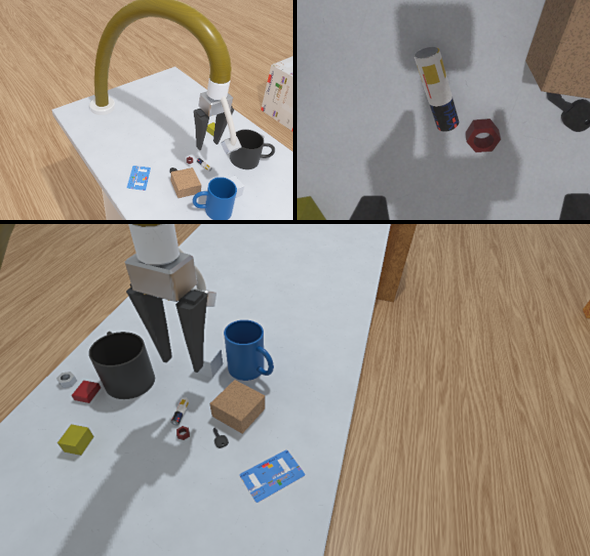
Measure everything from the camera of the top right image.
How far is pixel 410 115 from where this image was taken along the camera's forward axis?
0.651 feet

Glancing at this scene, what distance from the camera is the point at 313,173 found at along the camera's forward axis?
0.227 metres

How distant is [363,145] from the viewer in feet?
0.697

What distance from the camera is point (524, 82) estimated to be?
184 mm

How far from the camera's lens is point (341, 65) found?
179 mm

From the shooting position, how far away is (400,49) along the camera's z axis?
17.3 centimetres

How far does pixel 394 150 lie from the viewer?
0.706 ft

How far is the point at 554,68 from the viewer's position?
0.457ft

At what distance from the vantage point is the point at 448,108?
0.589 feet
